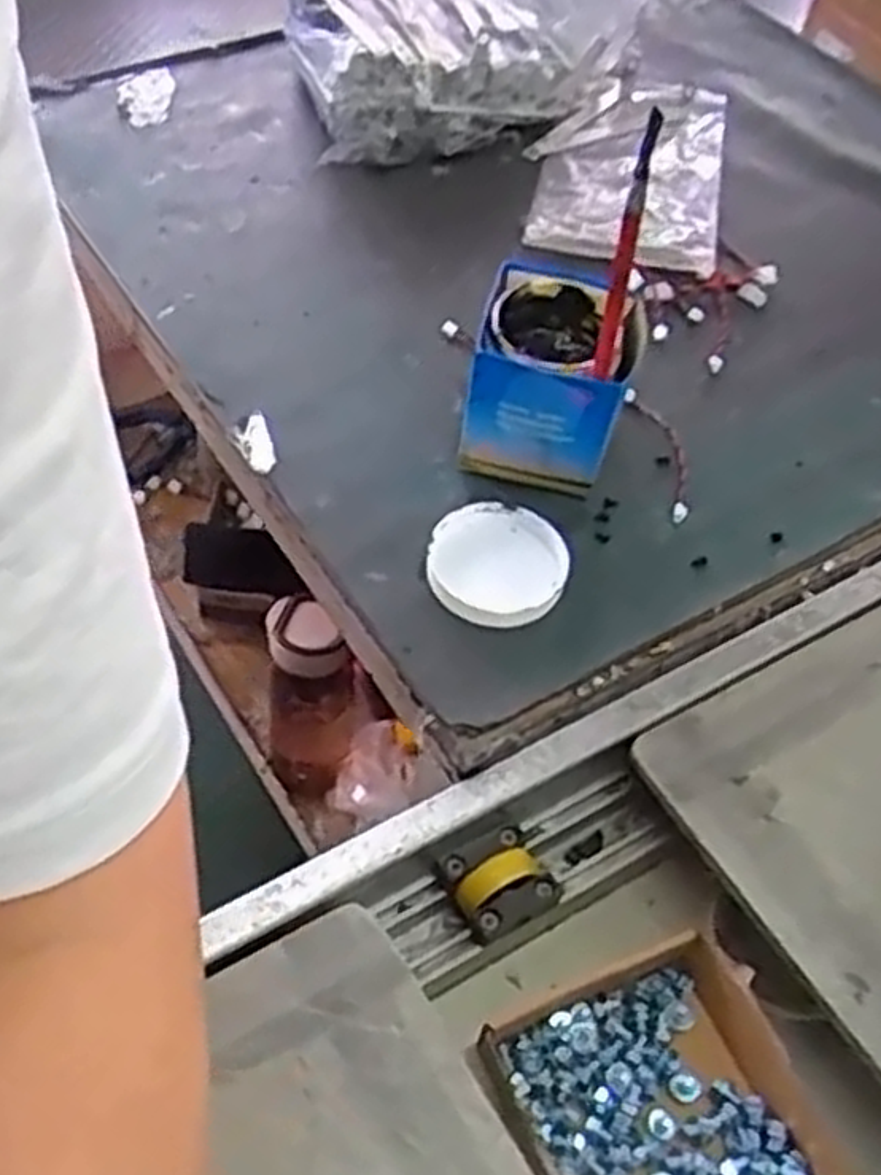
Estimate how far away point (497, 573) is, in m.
0.70
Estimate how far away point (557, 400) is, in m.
0.69
